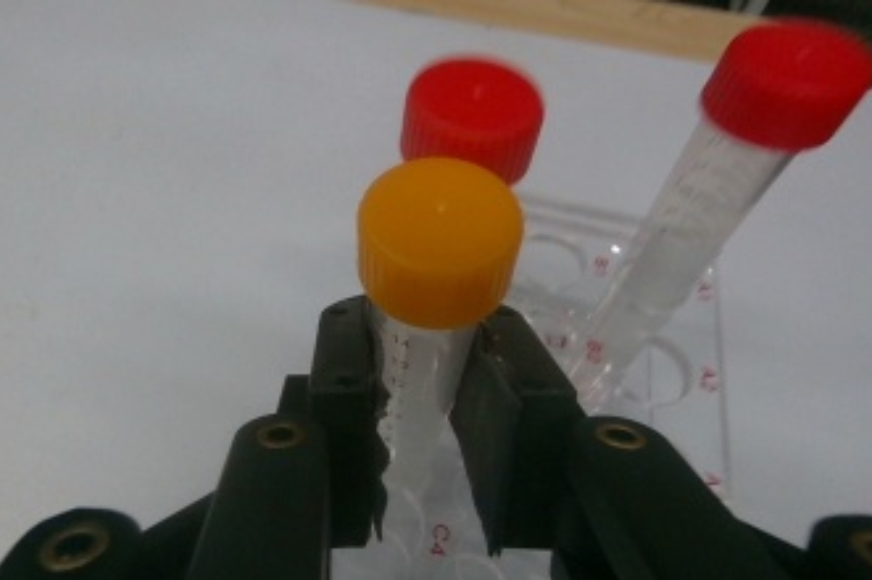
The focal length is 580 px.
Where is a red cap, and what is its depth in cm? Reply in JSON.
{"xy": [794, 77], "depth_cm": 8.6}
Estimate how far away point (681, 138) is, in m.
0.270
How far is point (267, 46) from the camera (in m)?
0.309
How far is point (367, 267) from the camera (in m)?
0.061
